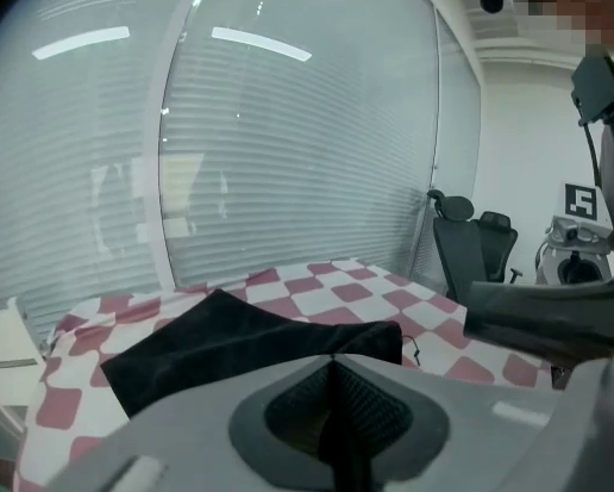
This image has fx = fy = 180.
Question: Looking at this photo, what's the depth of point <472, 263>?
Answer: 66.7cm.

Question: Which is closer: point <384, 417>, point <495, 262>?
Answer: Point <384, 417>.

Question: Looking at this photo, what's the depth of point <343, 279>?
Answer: 45.0cm.

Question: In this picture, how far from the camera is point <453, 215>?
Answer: 71.0cm.

